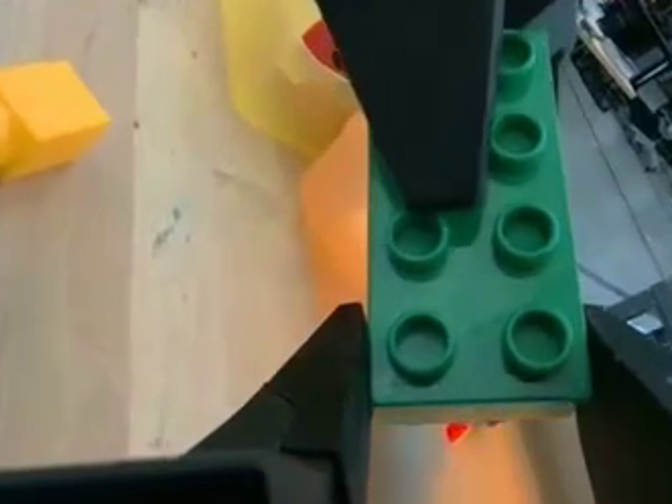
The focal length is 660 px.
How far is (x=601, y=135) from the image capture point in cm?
478.7

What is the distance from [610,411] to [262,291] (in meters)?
0.269

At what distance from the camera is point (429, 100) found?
3.85 inches

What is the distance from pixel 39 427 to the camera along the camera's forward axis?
233 mm

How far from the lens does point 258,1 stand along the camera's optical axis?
0.397 m

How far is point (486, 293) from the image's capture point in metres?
0.095

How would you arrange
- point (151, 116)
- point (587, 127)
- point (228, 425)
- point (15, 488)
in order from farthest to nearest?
point (587, 127)
point (151, 116)
point (228, 425)
point (15, 488)

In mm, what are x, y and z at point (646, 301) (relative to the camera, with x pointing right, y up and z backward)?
(1218, -197, -2464)

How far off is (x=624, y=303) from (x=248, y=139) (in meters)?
2.464

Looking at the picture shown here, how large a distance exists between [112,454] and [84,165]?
0.124 metres

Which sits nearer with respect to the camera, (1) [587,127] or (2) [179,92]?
(2) [179,92]

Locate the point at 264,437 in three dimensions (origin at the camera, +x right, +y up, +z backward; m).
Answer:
(-0.007, -0.018, -0.066)

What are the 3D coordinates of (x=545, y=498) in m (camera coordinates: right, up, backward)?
(0.136, -0.159, -0.418)

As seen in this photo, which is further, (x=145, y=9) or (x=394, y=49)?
(x=145, y=9)

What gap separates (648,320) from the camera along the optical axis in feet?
8.211

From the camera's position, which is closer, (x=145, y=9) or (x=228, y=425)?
(x=228, y=425)

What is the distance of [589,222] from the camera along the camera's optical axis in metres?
3.816

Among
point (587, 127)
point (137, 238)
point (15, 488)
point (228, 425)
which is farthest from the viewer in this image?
point (587, 127)

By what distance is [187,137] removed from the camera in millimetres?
353

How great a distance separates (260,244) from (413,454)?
13.4cm

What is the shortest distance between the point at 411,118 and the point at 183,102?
0.289 metres

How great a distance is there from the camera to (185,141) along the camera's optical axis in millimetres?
352
